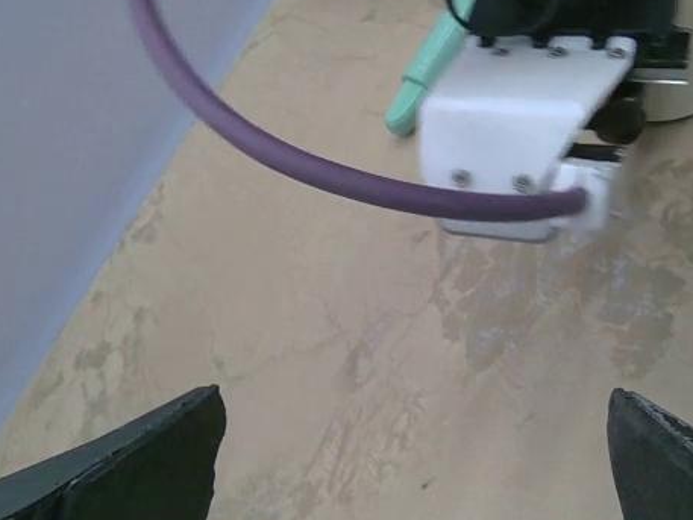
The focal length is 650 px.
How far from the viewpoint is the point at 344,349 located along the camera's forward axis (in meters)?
0.41

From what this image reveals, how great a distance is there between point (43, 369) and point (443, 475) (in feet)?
1.43

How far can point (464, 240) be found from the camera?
1.291 ft

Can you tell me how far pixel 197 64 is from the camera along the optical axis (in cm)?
73.1

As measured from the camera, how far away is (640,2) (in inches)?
8.58

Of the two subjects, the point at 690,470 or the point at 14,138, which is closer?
the point at 690,470

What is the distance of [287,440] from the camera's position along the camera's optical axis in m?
0.40

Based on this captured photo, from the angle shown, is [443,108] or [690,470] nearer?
[690,470]

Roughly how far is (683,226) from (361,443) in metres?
0.21

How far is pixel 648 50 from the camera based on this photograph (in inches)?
8.39

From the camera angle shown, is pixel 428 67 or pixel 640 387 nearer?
pixel 640 387

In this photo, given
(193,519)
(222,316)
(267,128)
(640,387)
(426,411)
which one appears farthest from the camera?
(267,128)

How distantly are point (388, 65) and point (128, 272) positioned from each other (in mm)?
295

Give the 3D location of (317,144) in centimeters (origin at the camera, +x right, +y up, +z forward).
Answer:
(-2.1, 9.2, 54.2)

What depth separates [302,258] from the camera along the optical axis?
1.573 feet

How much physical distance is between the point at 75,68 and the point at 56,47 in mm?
22

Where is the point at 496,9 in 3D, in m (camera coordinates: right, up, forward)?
(0.055, 0.092, 0.238)

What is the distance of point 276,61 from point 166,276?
23.7 cm

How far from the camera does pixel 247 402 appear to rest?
43.7 cm

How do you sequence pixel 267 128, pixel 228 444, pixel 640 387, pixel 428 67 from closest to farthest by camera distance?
pixel 640 387 → pixel 228 444 → pixel 428 67 → pixel 267 128

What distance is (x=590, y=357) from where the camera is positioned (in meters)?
0.30

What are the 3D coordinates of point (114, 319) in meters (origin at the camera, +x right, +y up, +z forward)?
(-0.195, -0.052, 0.593)

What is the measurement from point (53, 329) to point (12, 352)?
3.9cm
